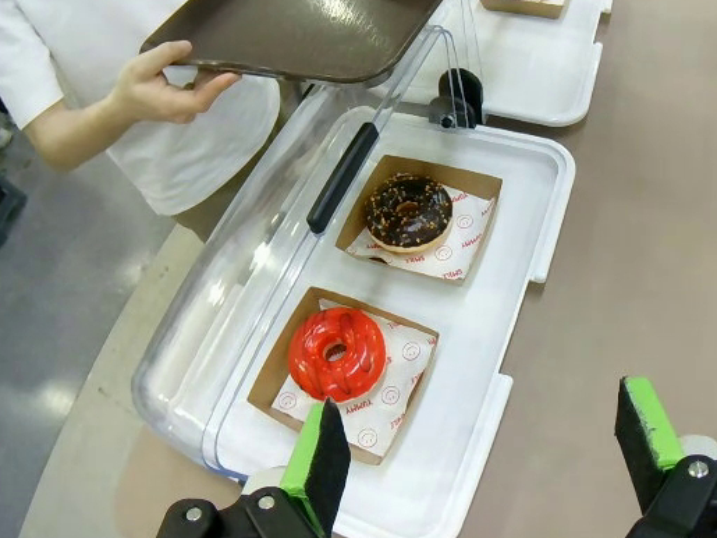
Q1. Give me the direct distance from the dark serving tray at [322, 6] to the chocolate donut at [410, 208].
(a) 223mm (b) 66mm (c) 149mm (d) 99mm
A1. a

Q2. how wide the red donut at [344, 378] is?
(a) 91mm (b) 905mm (c) 420mm (d) 195mm
A2. a

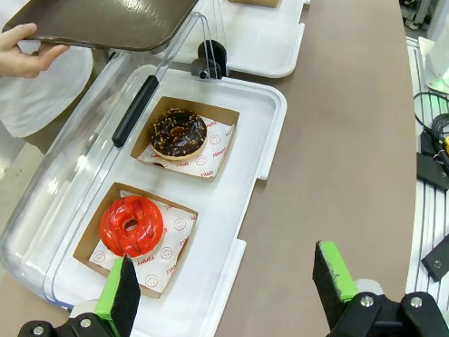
Q3. Give me the direct distance from the dark serving tray at [112, 1] to the chocolate donut at [179, 131].
(a) 228mm (b) 136mm
A3. a

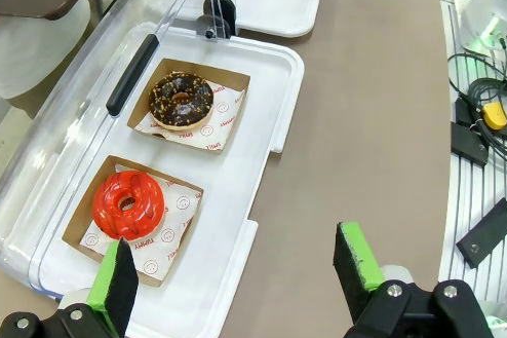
Q4. Give me the direct distance from the chocolate donut at [182, 98] to the red donut at [133, 223].
(a) 191mm (b) 91mm (c) 43mm (d) 21mm
A4. a

